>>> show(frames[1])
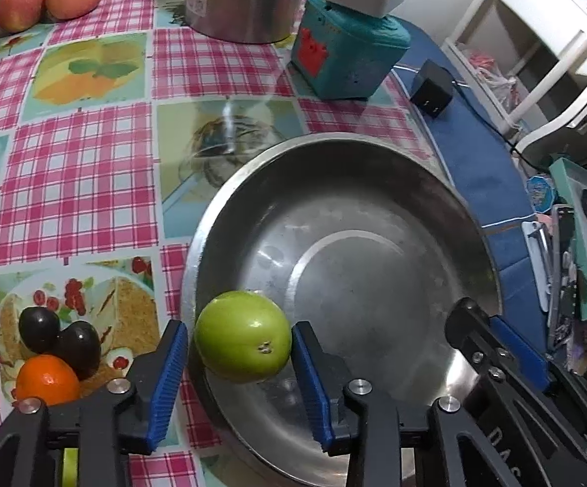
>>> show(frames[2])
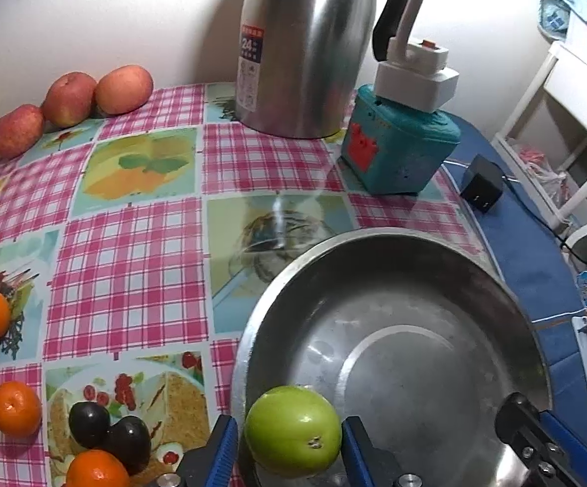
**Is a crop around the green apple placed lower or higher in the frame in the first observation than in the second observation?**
Higher.

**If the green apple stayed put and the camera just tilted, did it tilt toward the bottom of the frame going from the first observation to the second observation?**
No.

